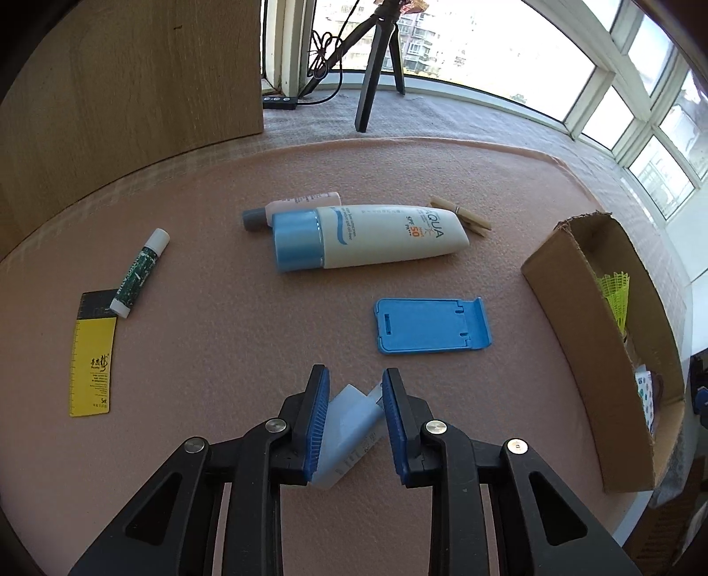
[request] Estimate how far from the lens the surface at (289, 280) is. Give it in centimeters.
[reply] approximately 17.5cm
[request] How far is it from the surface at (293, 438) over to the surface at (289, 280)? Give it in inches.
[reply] approximately 4.6in
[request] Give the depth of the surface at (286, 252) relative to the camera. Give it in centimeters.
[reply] approximately 15.7cm
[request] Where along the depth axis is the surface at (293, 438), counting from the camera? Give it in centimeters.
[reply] approximately 7.5cm
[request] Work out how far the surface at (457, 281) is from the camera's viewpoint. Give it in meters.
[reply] approximately 0.196m
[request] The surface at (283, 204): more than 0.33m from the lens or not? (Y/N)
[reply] N
